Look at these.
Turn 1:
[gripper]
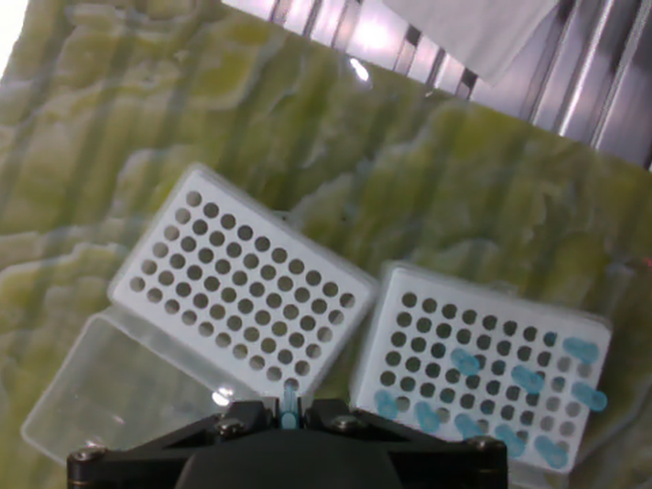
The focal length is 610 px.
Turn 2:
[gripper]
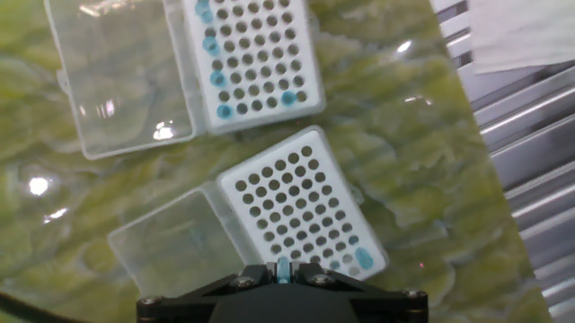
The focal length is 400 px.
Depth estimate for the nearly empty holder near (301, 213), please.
about 31.9 centimetres
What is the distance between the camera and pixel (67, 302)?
about 40.4 centimetres
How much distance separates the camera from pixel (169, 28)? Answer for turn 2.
about 35.4 centimetres
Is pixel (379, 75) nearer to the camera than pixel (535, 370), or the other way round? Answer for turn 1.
pixel (535, 370)
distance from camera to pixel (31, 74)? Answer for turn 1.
about 35.5 centimetres
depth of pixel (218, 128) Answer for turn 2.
about 31.5 centimetres
